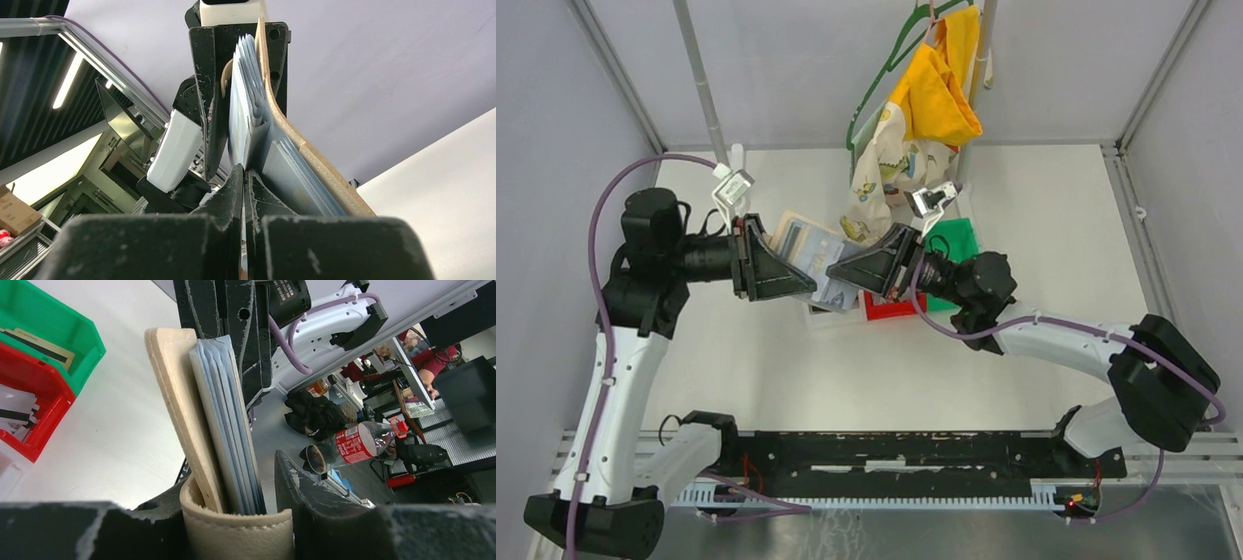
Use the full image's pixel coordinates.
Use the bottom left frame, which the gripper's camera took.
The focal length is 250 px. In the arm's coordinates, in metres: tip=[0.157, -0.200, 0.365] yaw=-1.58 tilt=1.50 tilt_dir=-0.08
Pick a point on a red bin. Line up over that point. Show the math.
Red bin: at (15, 405)
Spot straight below the gripper: (88, 534)
Gap right in the picture ≈ -0.149 m
Gap up in the picture ≈ 0.156 m
Picture right, in the arm's axes = (cos(yaw), sin(yaw)) = (cos(-1.58), sin(-1.58)) = (-0.009, -1.000)
Picture up, in the arm's axes = (-sin(yaw), cos(yaw)) = (1.000, -0.009)
Move = gap right · picture right + gap up · picture up = -0.149 · (-0.009, -1.000) + 0.156 · (1.000, -0.009) = (0.157, 0.148) m
Target = tip + move = (0.157, -0.200) + (0.157, 0.148) = (0.314, -0.052) m
Distance to move = √(0.157² + 0.148²) = 0.216 m
Lined up before the move (within 0.02 m)? 0.216 ≥ 0.02, so no
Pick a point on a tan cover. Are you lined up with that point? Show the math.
Tan cover: at (176, 396)
Spot straight below the gripper: (88, 534)
Gap right in the picture ≈ -0.069 m, after correcting for the viewing angle (in raw pixels, the point is right of the landing spot)
Gap up in the picture ≈ -0.026 m, after correcting for the viewing angle (in raw pixels, the point is above the landing spot)
Picture right, in the arm's axes = (cos(yaw), sin(yaw)) = (cos(-1.58), sin(-1.58)) = (-0.009, -1.000)
Picture up, in the arm's axes = (-sin(yaw), cos(yaw)) = (1.000, -0.009)
Move = gap right · picture right + gap up · picture up = -0.069 · (-0.009, -1.000) + (-0.026) · (1.000, -0.009) = (-0.025, 0.069) m
Target = tip + move = (0.157, -0.200) + (-0.025, 0.069) = (0.132, -0.131) m
Distance to move = √((-0.025)² + 0.069²) = 0.073 m
Lined up (within 0.02 m)? 0.073 ≥ 0.02, so no
